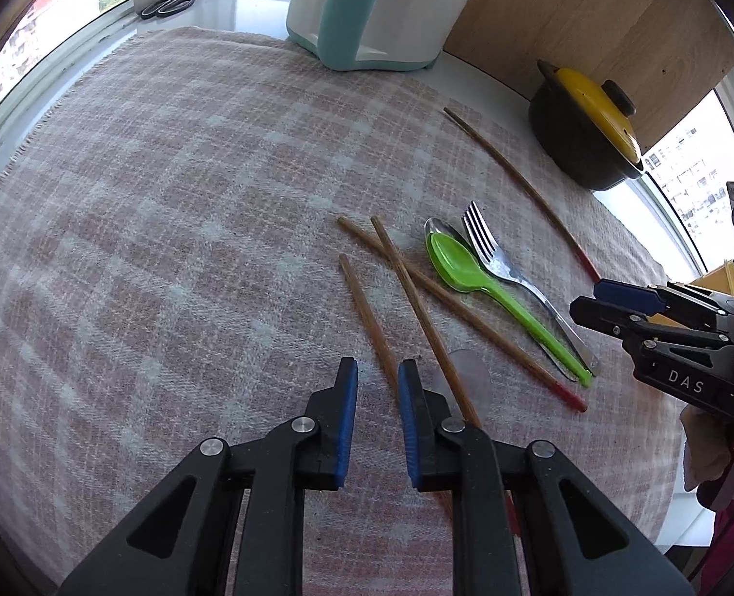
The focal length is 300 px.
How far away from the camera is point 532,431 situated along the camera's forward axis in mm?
160

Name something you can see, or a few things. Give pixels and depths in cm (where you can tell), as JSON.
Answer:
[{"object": "checked cloth", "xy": [180, 229], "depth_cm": 13.8}, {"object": "wooden board", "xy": [592, 30]}, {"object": "clear plastic spoon", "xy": [466, 374]}]

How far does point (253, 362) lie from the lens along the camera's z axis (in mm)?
131

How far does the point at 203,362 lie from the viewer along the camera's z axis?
0.405 ft

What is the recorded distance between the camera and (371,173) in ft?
0.594

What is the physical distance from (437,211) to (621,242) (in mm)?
285

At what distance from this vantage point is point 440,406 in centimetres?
9.1

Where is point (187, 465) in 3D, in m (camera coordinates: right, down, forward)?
(-0.045, 0.042, 0.056)

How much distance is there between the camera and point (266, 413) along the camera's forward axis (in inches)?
4.95

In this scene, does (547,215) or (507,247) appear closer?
(507,247)

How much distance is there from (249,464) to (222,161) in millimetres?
166

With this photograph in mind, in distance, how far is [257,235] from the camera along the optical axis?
149mm

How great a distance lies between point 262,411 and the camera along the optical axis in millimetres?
125

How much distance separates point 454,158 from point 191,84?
228mm

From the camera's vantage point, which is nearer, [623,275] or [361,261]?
[361,261]

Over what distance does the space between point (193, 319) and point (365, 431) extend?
0.328 ft

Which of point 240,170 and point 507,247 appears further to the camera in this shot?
point 507,247

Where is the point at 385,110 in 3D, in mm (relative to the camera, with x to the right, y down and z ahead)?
(14, -151, 206)
